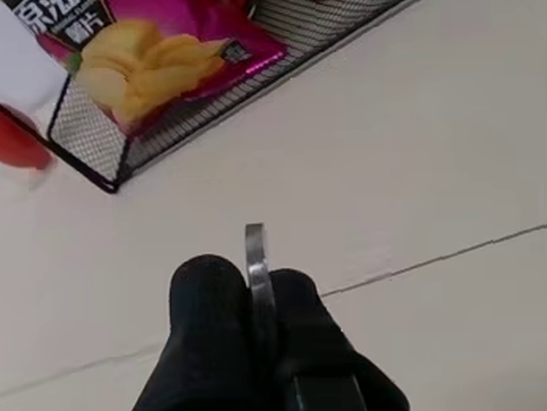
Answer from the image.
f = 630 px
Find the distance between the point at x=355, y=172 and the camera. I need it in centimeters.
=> 32.5
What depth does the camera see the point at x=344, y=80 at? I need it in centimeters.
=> 37.8
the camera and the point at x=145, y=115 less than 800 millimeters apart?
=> yes
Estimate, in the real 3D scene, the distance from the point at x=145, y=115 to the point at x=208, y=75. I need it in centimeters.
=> 6.2
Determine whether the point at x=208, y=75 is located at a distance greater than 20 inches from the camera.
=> no
